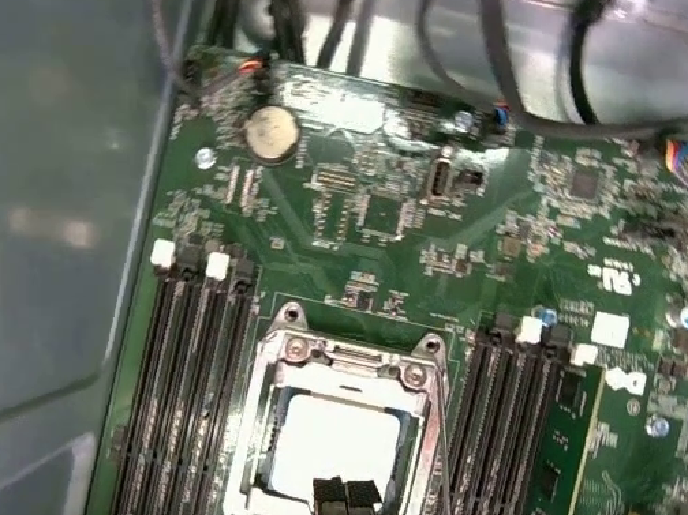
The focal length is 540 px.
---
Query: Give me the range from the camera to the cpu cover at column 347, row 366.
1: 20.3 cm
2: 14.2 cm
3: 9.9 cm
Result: 1
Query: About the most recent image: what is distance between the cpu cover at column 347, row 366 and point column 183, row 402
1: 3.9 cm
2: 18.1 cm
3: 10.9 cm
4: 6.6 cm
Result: 4
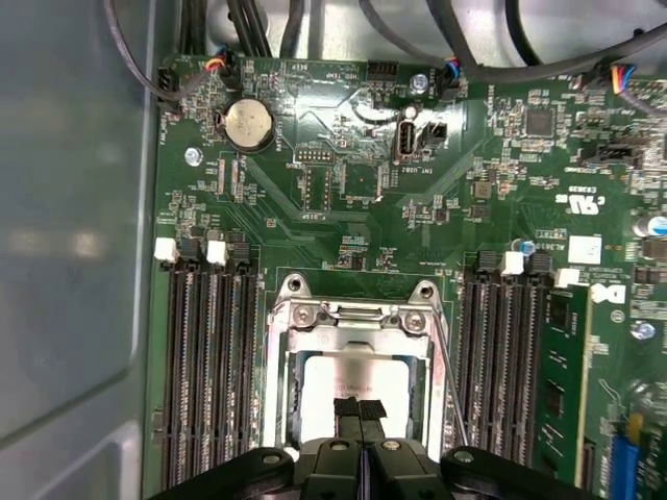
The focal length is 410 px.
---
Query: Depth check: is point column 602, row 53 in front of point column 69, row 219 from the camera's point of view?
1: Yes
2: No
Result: 2
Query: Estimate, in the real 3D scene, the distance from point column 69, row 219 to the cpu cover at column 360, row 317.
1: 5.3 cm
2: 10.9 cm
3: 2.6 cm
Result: 2
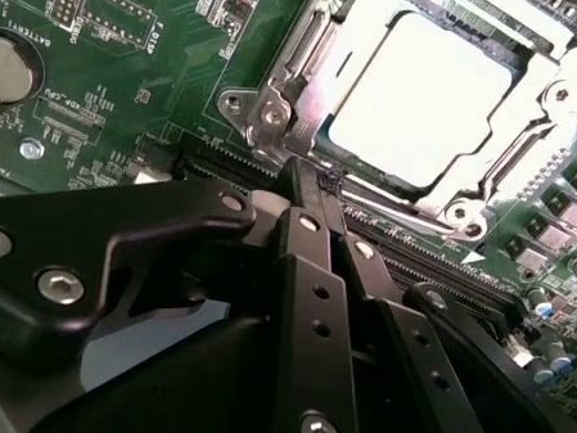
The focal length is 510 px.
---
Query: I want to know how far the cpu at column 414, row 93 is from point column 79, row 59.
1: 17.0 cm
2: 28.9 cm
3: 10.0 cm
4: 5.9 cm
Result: 3
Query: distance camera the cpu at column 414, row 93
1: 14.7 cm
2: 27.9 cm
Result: 1
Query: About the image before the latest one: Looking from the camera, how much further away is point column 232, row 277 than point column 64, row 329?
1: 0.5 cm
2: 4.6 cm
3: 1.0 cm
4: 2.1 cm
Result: 2
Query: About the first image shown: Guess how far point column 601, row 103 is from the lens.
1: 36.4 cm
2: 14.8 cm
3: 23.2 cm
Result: 3
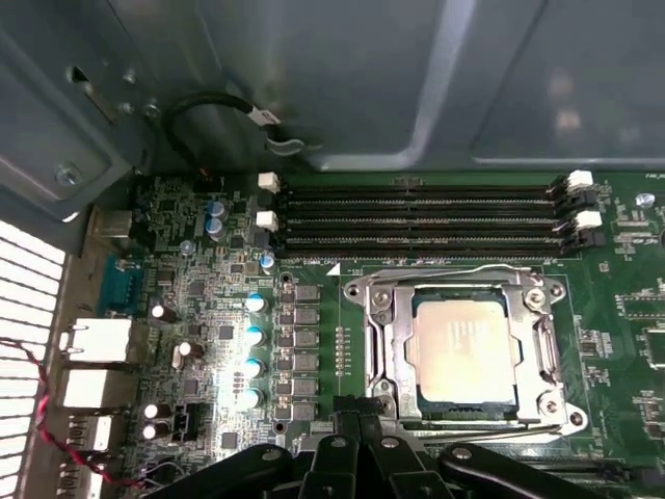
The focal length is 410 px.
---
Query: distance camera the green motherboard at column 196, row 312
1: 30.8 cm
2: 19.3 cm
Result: 2
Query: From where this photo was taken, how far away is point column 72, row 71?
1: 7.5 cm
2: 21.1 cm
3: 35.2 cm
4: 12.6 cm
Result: 4
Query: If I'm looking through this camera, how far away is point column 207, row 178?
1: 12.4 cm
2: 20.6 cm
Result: 2
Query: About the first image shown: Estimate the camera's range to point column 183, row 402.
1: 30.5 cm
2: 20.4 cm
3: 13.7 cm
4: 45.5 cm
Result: 2
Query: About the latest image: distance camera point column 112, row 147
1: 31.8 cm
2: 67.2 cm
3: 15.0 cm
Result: 3
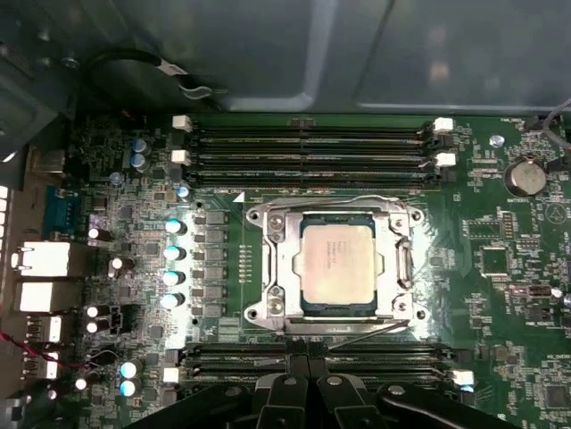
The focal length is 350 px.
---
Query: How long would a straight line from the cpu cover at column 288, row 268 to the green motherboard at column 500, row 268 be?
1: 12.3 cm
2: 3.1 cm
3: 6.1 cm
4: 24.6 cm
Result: 1
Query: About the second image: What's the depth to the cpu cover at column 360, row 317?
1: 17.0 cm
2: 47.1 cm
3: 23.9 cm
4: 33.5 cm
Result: 1
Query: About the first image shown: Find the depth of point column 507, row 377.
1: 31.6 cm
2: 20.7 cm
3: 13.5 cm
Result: 2
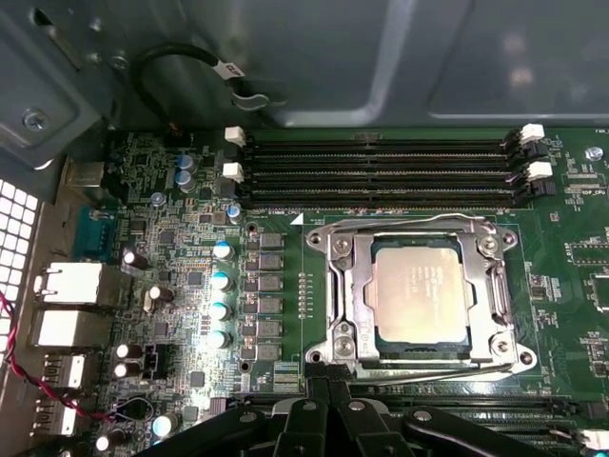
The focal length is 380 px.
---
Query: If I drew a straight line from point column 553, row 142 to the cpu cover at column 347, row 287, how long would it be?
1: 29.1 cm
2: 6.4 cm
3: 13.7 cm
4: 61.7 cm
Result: 3
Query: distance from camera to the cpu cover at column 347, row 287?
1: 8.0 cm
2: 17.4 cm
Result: 2
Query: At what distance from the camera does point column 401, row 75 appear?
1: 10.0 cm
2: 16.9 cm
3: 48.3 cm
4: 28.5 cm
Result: 2
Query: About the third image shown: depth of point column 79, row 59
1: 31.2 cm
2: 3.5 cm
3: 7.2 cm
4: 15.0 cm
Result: 4
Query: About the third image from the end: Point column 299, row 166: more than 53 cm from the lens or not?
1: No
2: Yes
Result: 1
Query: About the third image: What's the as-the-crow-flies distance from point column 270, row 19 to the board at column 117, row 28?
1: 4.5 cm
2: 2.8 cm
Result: 1
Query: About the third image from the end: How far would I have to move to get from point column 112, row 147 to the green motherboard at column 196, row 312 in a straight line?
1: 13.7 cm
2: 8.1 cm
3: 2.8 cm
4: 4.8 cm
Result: 2
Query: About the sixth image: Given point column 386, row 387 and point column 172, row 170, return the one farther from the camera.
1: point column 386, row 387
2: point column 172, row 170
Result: 2
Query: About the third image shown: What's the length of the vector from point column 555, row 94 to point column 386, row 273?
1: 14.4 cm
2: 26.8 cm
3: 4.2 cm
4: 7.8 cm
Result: 4
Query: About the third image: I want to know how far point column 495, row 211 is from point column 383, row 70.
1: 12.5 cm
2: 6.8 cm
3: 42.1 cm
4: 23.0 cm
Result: 2
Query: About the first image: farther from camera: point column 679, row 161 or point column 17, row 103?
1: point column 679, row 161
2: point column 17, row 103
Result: 1
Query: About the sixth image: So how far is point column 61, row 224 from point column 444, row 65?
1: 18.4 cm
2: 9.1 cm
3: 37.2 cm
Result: 1
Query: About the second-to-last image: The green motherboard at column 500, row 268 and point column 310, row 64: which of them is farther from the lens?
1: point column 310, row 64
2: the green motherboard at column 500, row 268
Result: 2
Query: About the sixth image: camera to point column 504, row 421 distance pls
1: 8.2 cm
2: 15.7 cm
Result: 2
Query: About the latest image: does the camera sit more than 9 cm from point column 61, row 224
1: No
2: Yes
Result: 2
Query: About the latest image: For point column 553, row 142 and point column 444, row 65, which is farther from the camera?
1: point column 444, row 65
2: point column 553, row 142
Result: 2
